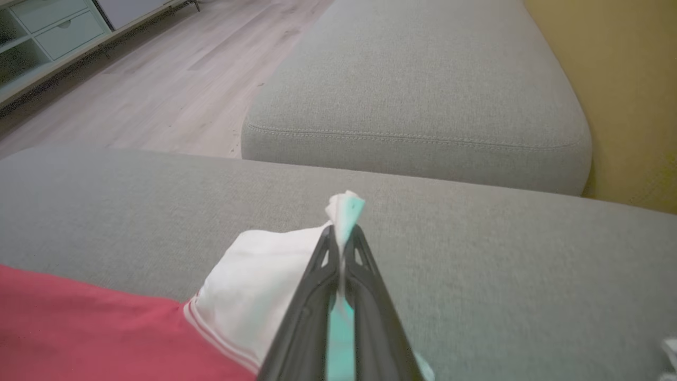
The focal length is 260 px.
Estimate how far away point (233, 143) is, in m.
0.965
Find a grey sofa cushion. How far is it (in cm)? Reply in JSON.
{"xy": [417, 89], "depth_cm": 37.8}
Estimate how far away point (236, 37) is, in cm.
169.5
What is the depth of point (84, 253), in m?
0.226
